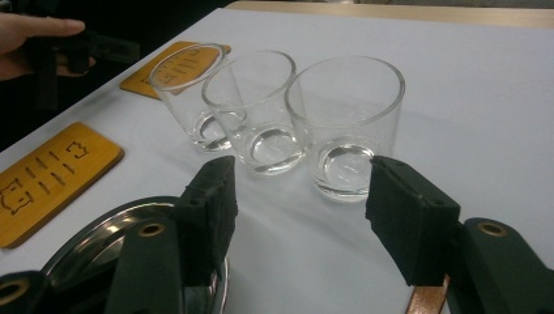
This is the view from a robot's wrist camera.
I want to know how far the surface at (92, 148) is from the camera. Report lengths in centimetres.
The depth is 34.0 centimetres.
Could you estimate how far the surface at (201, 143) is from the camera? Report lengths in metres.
It's 0.288 metres away.
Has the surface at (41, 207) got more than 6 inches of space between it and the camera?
Yes
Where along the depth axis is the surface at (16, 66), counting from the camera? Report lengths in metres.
0.355 metres, roughly.
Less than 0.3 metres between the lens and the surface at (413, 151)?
Yes
